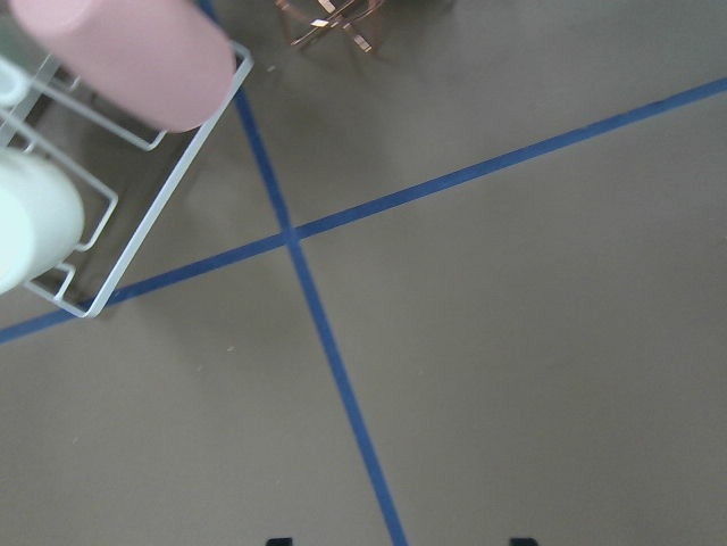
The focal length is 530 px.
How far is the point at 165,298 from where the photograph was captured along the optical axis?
38.0 centimetres

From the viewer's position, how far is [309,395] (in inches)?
14.73

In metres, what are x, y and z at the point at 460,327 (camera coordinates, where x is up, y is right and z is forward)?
(-0.036, 0.069, 0.379)

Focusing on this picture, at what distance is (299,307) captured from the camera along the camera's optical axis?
380mm

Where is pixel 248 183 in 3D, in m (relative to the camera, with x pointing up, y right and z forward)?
(0.068, -0.085, 0.389)

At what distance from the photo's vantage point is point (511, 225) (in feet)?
1.268

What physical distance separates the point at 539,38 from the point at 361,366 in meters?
0.281

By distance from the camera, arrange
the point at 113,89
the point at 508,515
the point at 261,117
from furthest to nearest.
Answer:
the point at 261,117, the point at 508,515, the point at 113,89

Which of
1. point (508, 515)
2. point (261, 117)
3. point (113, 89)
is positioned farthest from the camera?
point (261, 117)

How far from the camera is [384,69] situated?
0.398 m

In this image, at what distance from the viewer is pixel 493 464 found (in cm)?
37.0

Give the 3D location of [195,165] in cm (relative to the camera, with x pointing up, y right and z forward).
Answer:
(8.2, -12.4, 39.0)

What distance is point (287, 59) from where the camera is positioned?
0.398m

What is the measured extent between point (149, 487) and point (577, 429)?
30.2cm

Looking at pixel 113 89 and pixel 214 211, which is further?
pixel 214 211

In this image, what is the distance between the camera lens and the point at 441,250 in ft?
1.262

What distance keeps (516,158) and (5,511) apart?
17.41 inches

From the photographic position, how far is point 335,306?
380 millimetres

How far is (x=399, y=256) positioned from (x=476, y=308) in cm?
6.7

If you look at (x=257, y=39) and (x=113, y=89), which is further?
(x=257, y=39)

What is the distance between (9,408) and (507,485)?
0.355 meters

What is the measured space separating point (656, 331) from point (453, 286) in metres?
0.148
